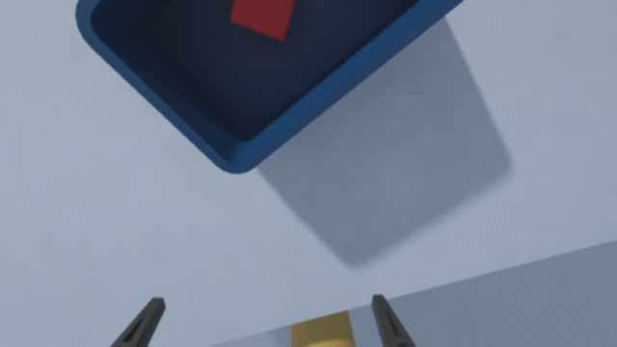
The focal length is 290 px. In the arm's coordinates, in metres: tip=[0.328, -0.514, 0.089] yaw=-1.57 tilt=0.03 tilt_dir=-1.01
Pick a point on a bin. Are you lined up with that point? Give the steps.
Bin: pixel (246, 66)
Spot straight below the gripper: (278, 182)
Error right in the picture ≈ -0.019 m
Error up in the picture ≈ 0.082 m
Picture right, in the arm's axes = (cos(yaw), sin(yaw)) = (cos(-1.57), sin(-1.57)) = (0.001, -1.000)
Picture up, in the arm's axes = (-sin(yaw), cos(yaw)) = (1.000, 0.001)
Move = error right × picture right + error up × picture up = -0.019 × (0.001, -1.000) + 0.082 × (1.000, 0.001) = (0.082, 0.019) m
New position = tip + move = (0.328, -0.514) + (0.082, 0.019) = (0.410, -0.495) m
Length of the move = √(0.082² + 0.019²) = 0.084 m
Lined up (within 0.02 m)? 0.084 ≥ 0.02, so no
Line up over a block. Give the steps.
Block: pixel (263, 15)
Spot straight below the gripper: (278, 182)
Error right in the picture ≈ -0.005 m
Error up in the picture ≈ 0.109 m
Picture right, in the arm's axes = (cos(yaw), sin(yaw)) = (cos(-1.57), sin(-1.57)) = (0.001, -1.000)
Picture up, in the arm's axes = (-sin(yaw), cos(yaw)) = (1.000, 0.001)
Move = error right × picture right + error up × picture up = -0.005 × (0.001, -1.000) + 0.109 × (1.000, 0.001) = (0.109, 0.005) m
New position = tip + move = (0.328, -0.514) + (0.109, 0.005) = (0.437, -0.509) m
Length of the move = √(0.109² + 0.005²) = 0.109 m
Lined up to begin with (within 0.02 m)? 0.109 ≥ 0.02, so no
